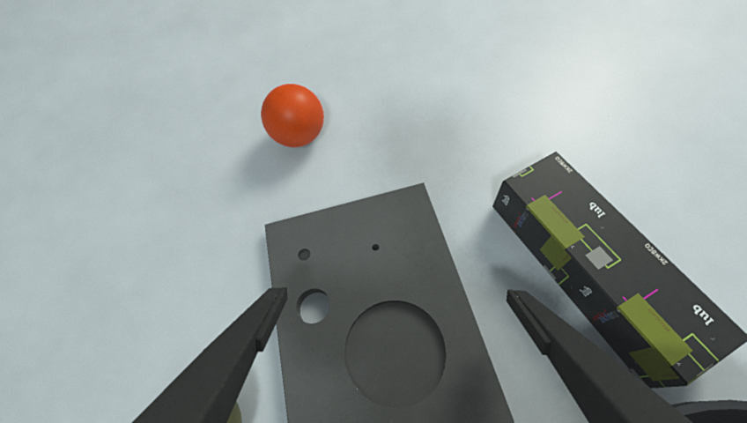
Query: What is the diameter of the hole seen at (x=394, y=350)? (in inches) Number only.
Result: 2.0
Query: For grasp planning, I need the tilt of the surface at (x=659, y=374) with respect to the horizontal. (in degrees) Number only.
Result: 90
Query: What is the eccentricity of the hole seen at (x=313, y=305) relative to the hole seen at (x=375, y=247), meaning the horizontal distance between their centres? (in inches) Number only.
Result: 1.8
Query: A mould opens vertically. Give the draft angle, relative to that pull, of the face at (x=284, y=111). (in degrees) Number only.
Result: 55
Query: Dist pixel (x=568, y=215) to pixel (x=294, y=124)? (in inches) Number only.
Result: 6.3
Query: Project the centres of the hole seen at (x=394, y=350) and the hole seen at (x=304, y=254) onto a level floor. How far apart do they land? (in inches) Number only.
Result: 2.8
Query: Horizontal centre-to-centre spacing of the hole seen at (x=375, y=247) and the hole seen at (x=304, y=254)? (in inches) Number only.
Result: 1.6
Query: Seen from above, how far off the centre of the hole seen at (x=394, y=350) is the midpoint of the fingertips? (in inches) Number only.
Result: 0.8
